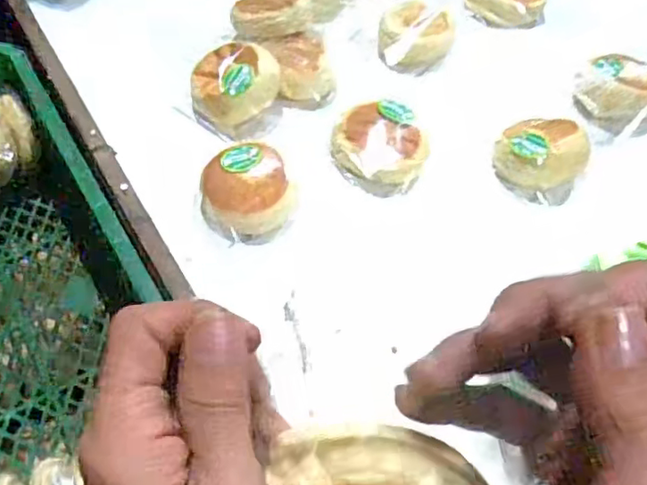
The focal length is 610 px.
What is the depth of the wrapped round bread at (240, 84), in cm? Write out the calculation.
Endpoints: (235, 41), (235, 139)
True size ~ 10.4 cm
Size in pixels = 139 - 41 = 98 px
Distance from the camera = focal length * true size / size in pixels = 610 * 10.4 / 98 = 64.7 cm
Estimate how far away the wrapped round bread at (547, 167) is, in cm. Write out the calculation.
Endpoints: (492, 160), (589, 160)
True size ~ 9.6 cm
Size in pixels = 589 - 492 = 97 px
Distance from the camera = focal length * true size / size in pixels = 610 * 9.6 / 97 = 60.4 cm
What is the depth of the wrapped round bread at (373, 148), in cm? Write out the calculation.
Endpoints: (329, 148), (429, 148)
True size ~ 9.9 cm
Size in pixels = 429 - 329 = 100 px
Distance from the camera = focal length * true size / size in pixels = 610 * 9.9 / 100 = 60.4 cm
